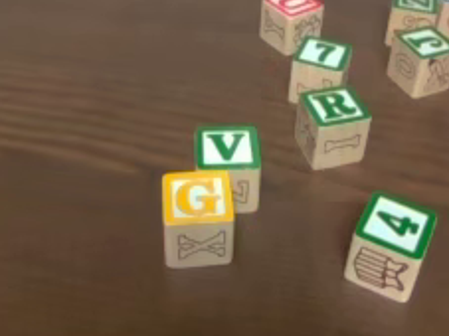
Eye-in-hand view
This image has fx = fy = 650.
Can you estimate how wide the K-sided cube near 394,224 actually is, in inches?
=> My estimate is 1.1 in.
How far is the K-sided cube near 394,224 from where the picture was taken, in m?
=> I'd say 0.273 m.
